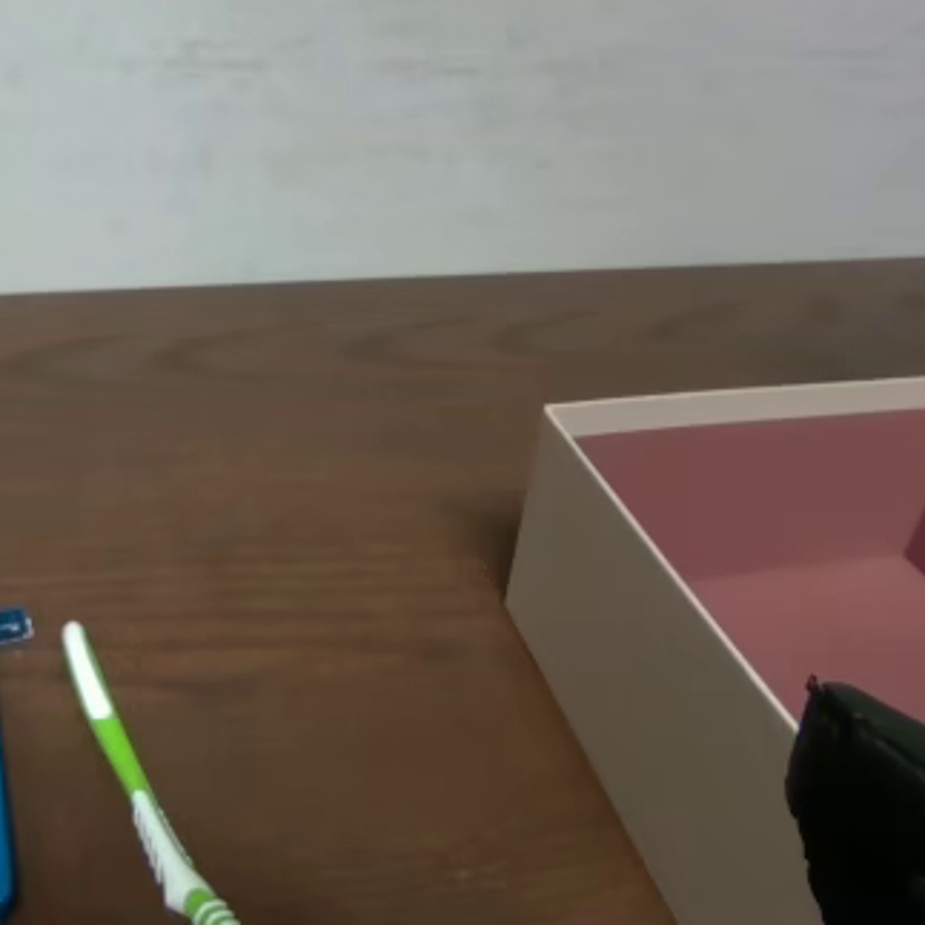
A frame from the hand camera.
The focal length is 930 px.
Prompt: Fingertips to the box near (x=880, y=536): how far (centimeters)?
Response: 38.0cm

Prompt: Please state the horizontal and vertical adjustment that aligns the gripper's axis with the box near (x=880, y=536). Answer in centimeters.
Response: right 23.4cm; down 14.9cm

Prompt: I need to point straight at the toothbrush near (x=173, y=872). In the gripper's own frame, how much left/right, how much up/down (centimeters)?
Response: left 4.2cm; down 15.2cm

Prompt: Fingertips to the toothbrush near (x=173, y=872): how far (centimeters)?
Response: 18.7cm

